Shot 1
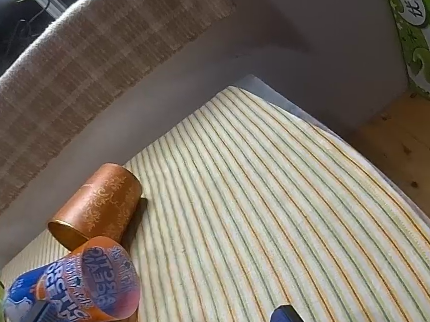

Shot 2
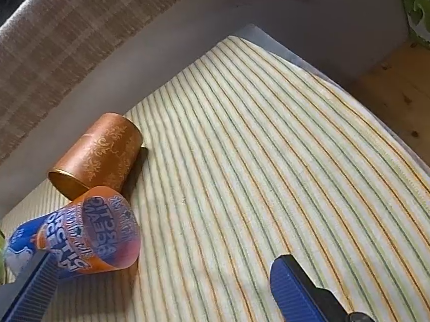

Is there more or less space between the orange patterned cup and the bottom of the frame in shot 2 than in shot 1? more
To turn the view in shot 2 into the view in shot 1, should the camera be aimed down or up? up
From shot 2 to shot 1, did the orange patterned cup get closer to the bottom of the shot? yes
